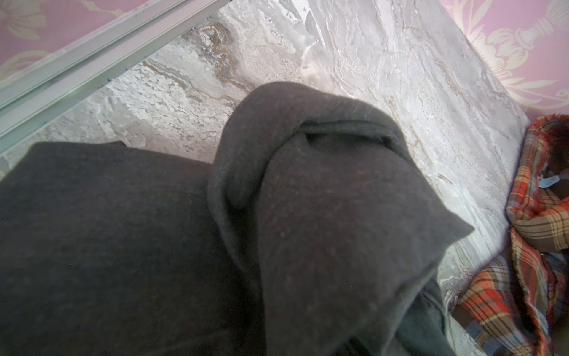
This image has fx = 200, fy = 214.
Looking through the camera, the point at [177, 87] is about 14.9 cm away.
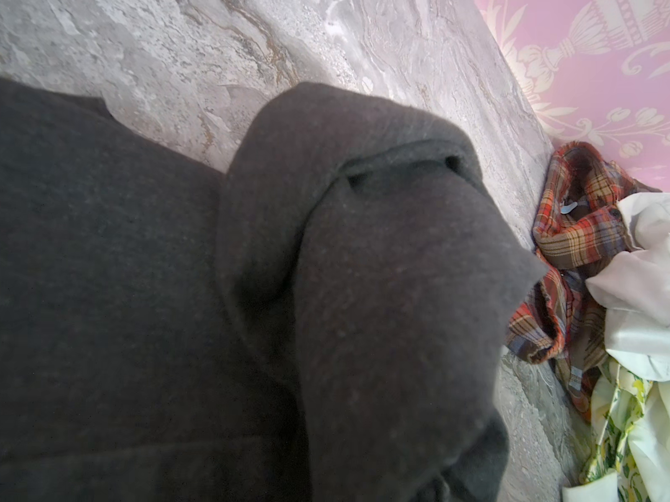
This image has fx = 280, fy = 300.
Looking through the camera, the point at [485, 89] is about 33.2 cm away.
